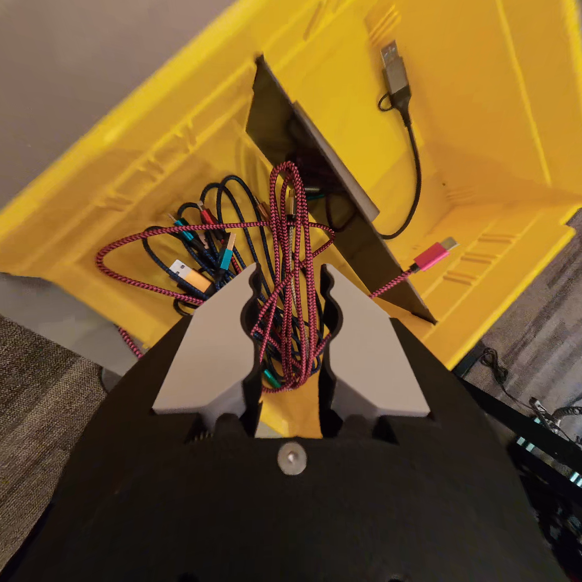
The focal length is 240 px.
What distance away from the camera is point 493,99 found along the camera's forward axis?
0.569ft

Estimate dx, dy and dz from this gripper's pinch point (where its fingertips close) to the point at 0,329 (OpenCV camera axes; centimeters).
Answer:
(-90.9, 13.4, 61.1)

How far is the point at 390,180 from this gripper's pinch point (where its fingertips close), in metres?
0.15

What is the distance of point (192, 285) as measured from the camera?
0.18 meters

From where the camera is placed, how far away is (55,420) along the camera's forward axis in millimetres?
866

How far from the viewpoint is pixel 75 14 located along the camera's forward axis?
0.14 metres

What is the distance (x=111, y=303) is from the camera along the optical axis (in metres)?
0.14

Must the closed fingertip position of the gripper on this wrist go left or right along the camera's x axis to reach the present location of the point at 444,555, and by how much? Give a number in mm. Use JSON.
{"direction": "right", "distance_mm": 24}

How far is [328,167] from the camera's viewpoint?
0.13 m

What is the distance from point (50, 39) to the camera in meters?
0.14

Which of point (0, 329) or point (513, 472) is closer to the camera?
point (513, 472)

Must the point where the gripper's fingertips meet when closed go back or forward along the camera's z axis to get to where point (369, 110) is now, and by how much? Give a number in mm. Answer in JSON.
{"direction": "forward", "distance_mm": 55}

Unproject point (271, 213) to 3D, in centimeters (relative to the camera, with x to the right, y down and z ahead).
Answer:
(-1.4, -5.6, 17.6)

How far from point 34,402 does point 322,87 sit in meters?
1.23

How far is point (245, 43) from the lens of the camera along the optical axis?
0.10 metres

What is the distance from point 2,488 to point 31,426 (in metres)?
0.26

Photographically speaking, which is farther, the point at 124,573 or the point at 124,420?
the point at 124,420

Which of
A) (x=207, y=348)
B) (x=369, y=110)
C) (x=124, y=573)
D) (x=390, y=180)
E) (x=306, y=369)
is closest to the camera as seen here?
(x=124, y=573)

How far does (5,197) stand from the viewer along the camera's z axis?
153mm

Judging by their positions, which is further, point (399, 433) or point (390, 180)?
point (390, 180)

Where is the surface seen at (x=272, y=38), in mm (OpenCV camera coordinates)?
(-8, -114, 111)

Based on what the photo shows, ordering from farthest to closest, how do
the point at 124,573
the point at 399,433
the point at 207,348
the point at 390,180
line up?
the point at 390,180, the point at 207,348, the point at 399,433, the point at 124,573

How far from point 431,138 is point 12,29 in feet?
0.98

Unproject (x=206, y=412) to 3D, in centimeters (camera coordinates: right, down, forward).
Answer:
(-2.2, 3.1, 6.2)

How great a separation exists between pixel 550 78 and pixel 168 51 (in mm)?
240

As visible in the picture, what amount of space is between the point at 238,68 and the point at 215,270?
0.12m

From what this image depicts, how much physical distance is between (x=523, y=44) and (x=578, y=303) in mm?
2319
